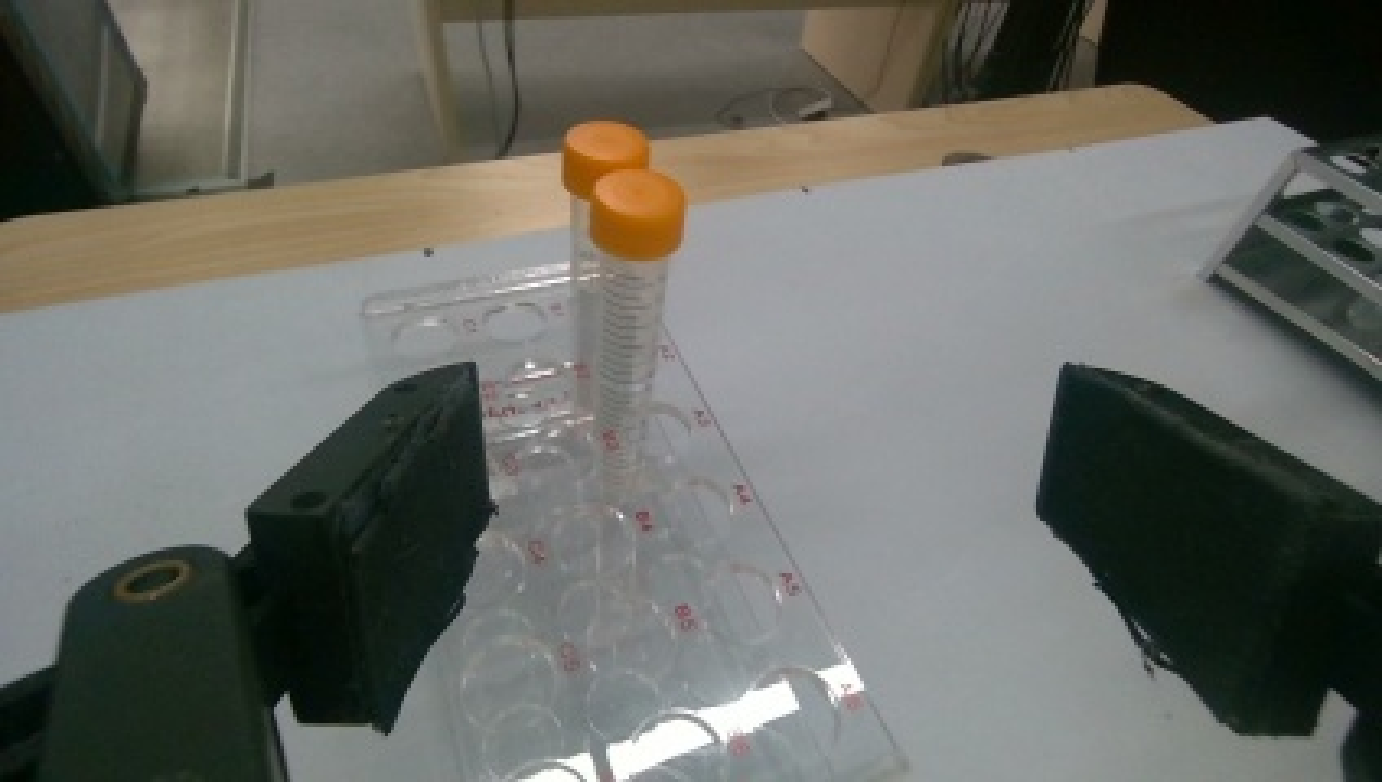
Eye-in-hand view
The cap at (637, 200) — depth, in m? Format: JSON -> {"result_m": 0.152}
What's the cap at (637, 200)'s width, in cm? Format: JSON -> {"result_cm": 2.0}
